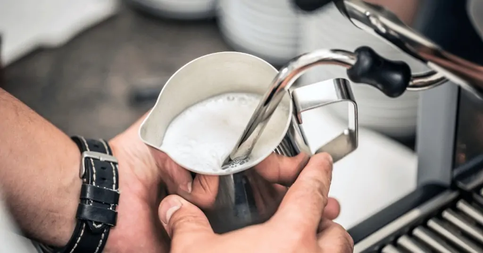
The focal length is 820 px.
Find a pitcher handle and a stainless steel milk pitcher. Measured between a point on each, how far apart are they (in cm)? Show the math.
Pitcher handle: pixel (315, 101), depth ≈ 49.0 cm
Stainless steel milk pitcher: pixel (290, 139), depth ≈ 48.2 cm
Difference across the image ≈ 2.7 cm
Depth difference = 49.0 − 48.2 = 0.8 cm
Straight-line distance = √(difference across the image² + depth difference²) = √(2.7² + 0.8²) = 2.8 cm
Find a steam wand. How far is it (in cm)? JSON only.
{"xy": [357, 73], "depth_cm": 47.0}
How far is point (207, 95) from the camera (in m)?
0.534
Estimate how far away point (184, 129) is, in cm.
51.9
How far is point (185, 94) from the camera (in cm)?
52.7
